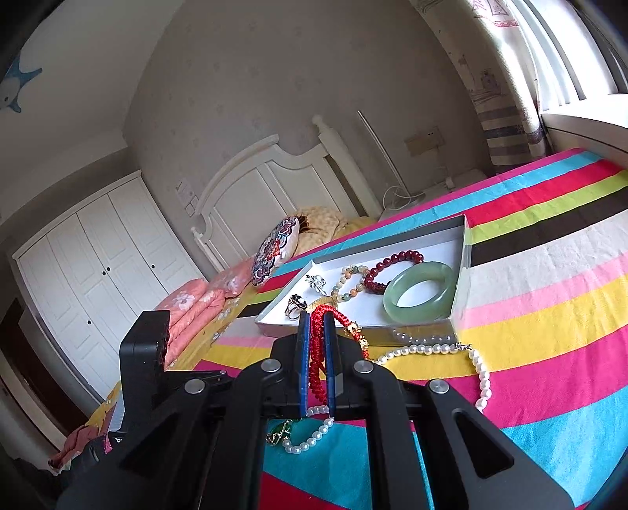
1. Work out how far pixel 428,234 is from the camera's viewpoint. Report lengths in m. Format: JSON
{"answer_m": 0.298}
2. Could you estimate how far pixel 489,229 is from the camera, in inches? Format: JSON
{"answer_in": 9.9}
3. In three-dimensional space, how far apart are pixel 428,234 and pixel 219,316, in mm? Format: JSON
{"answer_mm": 1193}
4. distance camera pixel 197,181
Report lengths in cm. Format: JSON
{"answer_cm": 168.2}
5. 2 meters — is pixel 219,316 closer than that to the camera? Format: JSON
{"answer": true}
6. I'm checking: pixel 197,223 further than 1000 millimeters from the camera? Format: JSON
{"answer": true}
